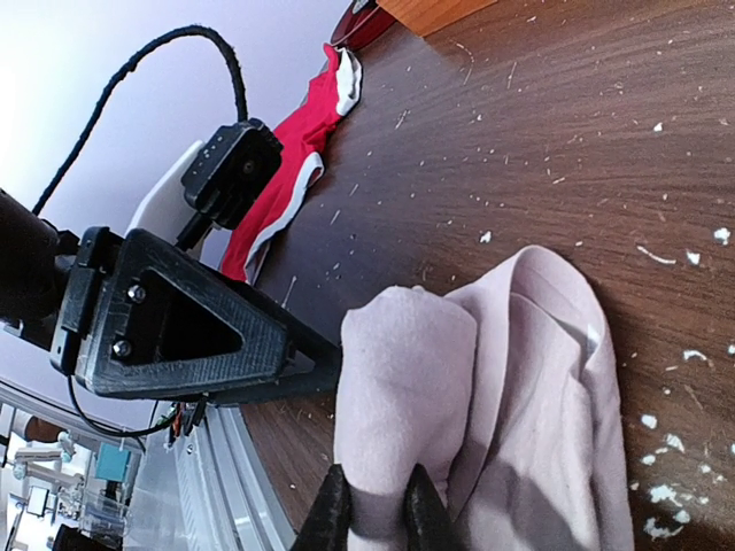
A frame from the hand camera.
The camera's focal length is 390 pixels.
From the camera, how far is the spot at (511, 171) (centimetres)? 13.8 cm, roughly.
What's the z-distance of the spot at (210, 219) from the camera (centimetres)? It's roughly 18.1 cm from the lens.
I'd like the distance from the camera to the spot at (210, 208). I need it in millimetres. 172 mm.
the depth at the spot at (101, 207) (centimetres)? The depth is 52.1 cm.
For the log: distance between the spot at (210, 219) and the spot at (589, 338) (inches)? I'd say 6.7 in.
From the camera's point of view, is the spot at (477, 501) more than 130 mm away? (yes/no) no
